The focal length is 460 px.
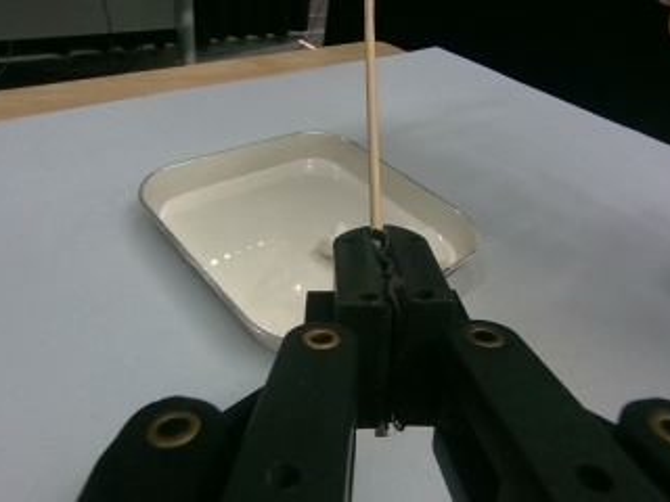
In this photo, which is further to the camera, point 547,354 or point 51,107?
point 51,107

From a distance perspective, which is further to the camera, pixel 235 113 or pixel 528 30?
pixel 528 30

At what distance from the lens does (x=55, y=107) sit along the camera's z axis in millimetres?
375

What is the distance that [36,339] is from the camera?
18.7 cm

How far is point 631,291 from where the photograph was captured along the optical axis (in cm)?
27.1

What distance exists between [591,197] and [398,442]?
0.273 meters

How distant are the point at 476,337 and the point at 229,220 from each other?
0.683ft

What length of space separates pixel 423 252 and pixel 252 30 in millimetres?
2490

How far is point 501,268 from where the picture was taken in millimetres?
269

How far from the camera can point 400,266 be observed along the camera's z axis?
0.088 m

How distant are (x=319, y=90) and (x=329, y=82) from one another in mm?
26

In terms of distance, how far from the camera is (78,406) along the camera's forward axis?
0.553 feet

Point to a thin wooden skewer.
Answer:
(371, 116)

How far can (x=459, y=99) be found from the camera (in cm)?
46.5

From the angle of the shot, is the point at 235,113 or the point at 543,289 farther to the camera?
the point at 235,113

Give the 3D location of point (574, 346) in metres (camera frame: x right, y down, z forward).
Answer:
(0.122, 0.049, 0.231)

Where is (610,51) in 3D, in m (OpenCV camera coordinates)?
(0.468, -0.340, 0.769)

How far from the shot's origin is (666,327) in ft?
0.825
